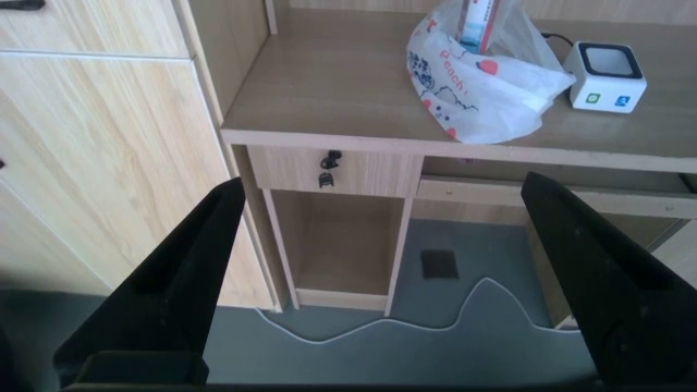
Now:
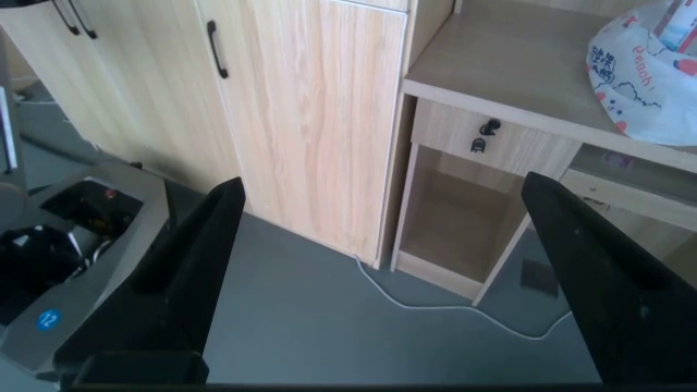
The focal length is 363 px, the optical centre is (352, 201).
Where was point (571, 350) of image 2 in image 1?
[481, 327]
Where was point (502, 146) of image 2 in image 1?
[351, 174]
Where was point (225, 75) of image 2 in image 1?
[2, 165]
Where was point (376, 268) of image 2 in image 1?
[279, 311]
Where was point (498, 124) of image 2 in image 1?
[339, 154]
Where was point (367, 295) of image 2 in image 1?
[276, 345]
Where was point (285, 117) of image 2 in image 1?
[104, 193]
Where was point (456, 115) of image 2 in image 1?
[293, 154]
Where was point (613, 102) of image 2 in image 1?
[439, 109]
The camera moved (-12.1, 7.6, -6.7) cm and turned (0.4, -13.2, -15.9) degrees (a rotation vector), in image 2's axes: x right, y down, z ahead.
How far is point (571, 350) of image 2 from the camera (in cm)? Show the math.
Same point in image 1: (481, 327)
Lens distortion: small
With the camera's turn undone = (481, 327) rotated by (-0.4, 13.2, 15.9) degrees = (538, 390)
Shift in y = 390 - 350 = 40 px
Pixels from centre = 390 - 201 = 189 px
Depth = (focal length * move down - pixels from centre * move ahead) / shift = (363 * 7.6 - 189 * (-6.7)) / 40 = (2758.8 - (-1266.3)) / 40 = 4025.1 / 40 = 100.6 cm
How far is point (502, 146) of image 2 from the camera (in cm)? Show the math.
Same point in image 1: (351, 174)
Lens distortion: small
With the camera's turn undone = (351, 174) rotated by (-0.4, 13.2, 15.9) degrees = (442, 188)
Shift in x = 442 - 502 = -60 px
Pixels from centre = 442 - 352 = 90 px
Depth = (focal length * move right - pixels from centre * move ahead) / shift = (363 * (-12.1) - 90 * (-6.7)) / (-60) = (-4392.3 - (-603)) / (-60) = -3789.3 / (-60) = 63.2 cm
